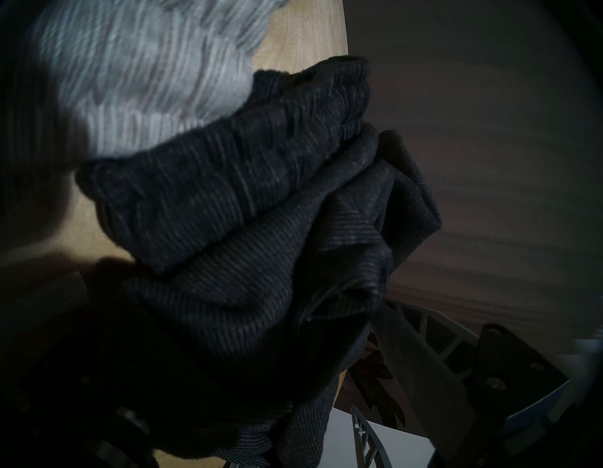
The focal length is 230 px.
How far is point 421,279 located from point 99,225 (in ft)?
3.849

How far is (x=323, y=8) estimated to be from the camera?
0.500 ft

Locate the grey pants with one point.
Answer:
(140, 74)

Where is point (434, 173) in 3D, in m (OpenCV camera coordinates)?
(0.457, -0.194, 0.713)

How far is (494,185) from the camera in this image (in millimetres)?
640

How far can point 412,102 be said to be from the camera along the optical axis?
24.34 inches

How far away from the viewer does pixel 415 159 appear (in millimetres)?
715

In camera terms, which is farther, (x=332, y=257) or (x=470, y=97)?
(x=470, y=97)

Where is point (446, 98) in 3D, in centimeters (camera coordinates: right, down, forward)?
(42.4, -37.7, 57.0)

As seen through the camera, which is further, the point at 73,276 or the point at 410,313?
the point at 410,313

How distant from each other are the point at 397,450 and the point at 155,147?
90.1 cm

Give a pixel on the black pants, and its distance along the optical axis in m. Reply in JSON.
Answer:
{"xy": [248, 248], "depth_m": 0.062}

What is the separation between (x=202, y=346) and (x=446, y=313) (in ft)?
4.442

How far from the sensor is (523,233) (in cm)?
67.3

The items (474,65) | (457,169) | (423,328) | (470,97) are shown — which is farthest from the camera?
(457,169)

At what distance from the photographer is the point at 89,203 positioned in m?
0.056

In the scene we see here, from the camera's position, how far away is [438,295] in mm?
1035

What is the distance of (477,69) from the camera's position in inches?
19.06

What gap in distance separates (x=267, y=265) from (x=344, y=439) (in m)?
0.840
